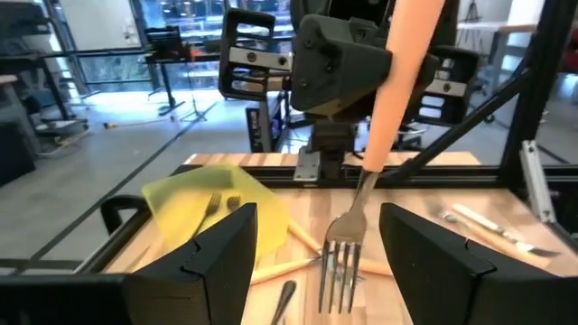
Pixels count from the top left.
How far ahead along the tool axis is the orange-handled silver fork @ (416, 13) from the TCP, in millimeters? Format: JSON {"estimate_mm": 39}
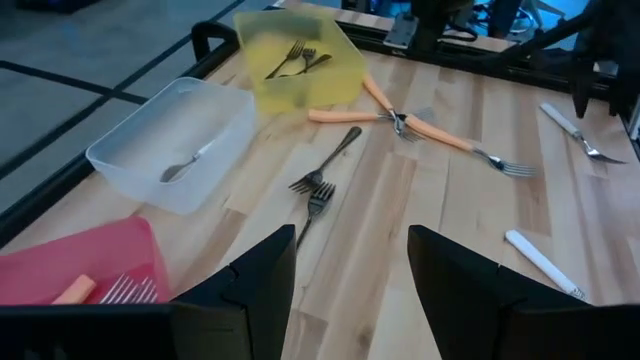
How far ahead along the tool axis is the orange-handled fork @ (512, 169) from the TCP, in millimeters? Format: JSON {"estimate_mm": 344}
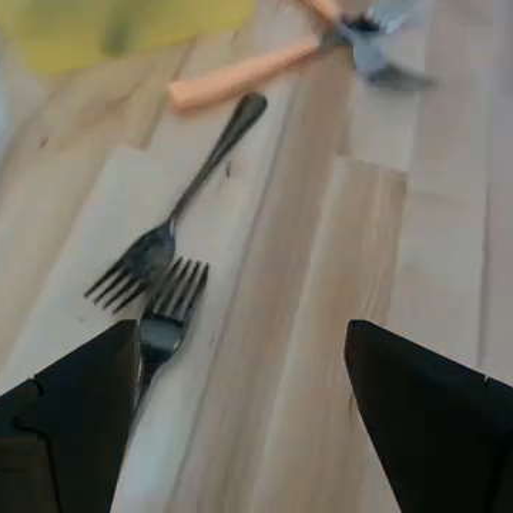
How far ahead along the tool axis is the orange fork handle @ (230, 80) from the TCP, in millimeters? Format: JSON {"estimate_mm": 225}
